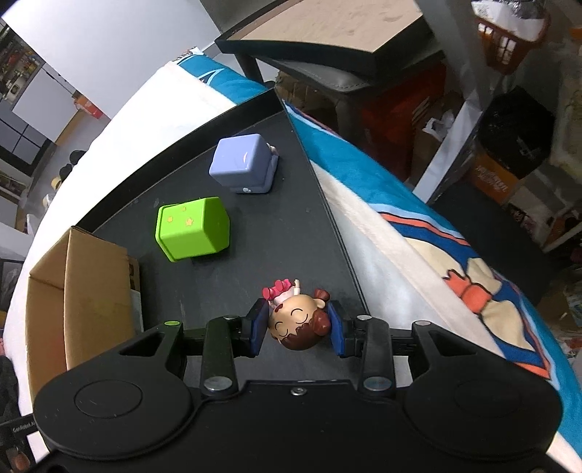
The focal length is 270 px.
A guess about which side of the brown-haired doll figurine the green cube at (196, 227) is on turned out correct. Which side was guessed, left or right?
left

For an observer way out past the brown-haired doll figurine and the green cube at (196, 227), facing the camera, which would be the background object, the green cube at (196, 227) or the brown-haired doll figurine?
the brown-haired doll figurine

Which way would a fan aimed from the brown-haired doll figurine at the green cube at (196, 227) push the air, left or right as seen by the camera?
left

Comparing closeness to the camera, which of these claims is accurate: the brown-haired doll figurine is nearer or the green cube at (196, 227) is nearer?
the brown-haired doll figurine is nearer

